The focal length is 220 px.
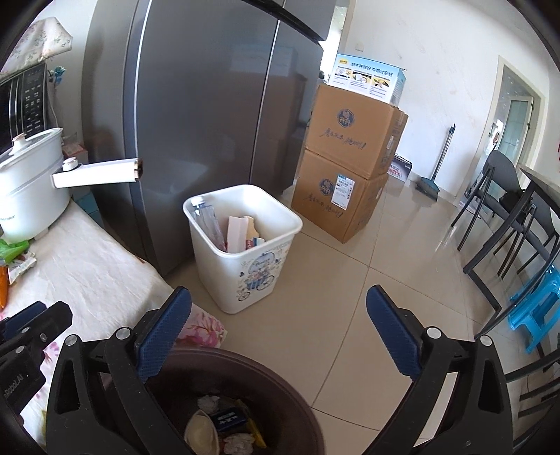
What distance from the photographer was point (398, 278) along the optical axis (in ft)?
2.64

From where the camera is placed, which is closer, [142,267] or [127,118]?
[142,267]

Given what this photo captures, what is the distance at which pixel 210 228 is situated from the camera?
0.49 m

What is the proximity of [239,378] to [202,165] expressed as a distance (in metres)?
0.48

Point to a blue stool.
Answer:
[536,312]

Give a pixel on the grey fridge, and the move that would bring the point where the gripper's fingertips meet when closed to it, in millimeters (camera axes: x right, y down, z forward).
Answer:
(209, 104), offset (-167, -329, 301)

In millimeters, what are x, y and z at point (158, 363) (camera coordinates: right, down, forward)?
(-50, 55, 65)

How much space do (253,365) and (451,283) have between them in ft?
3.67

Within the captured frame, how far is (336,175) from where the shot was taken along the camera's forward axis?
83.5cm

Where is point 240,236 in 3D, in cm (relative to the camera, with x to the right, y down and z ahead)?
(-10.4, 2.2, 57.1)

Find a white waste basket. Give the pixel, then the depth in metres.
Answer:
[242,241], 0.570 metres

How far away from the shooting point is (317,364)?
19.03 inches

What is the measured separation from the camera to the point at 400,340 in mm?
70

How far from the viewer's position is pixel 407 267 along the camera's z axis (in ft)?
2.87

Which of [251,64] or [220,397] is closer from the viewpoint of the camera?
[220,397]

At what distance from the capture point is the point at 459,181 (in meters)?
1.77

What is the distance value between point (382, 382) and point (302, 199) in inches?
31.92

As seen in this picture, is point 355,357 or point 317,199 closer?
point 355,357

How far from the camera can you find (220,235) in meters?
0.51

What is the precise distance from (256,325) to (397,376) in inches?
18.09
